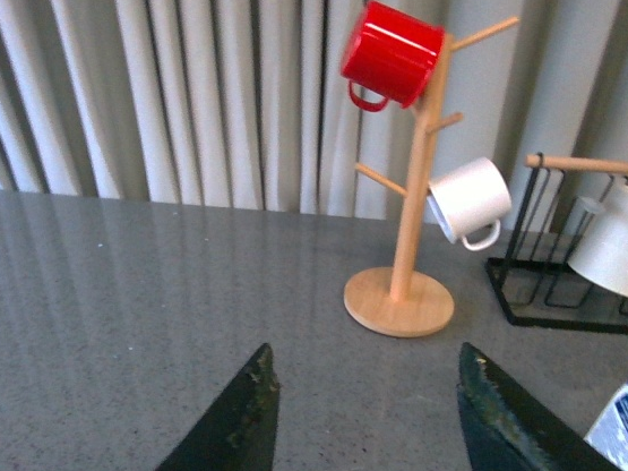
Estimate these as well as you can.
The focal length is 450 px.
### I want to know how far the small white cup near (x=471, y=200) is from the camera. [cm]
roughly 44.4 centimetres

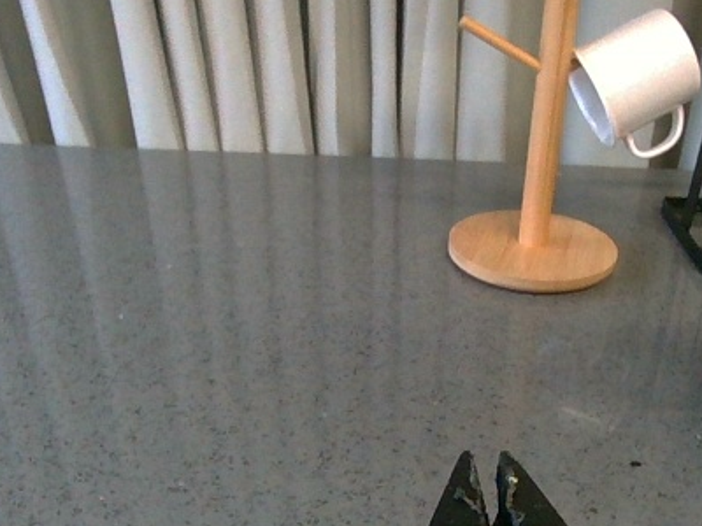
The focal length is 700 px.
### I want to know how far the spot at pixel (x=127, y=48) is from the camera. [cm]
roughly 74.4 centimetres

